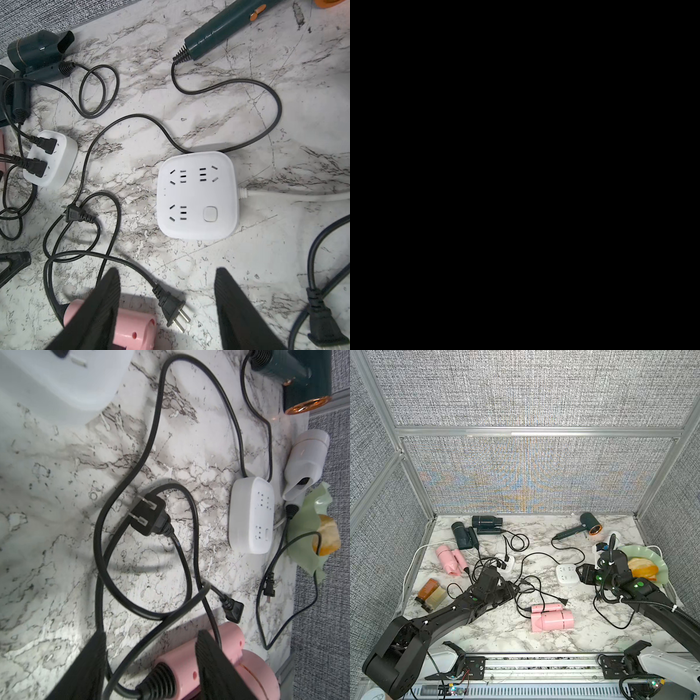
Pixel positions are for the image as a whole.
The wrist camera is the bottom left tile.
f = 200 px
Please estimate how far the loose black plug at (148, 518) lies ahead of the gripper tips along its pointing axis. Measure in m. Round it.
The loose black plug at (148, 518): 0.06 meters.
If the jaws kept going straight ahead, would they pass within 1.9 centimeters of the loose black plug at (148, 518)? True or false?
False.
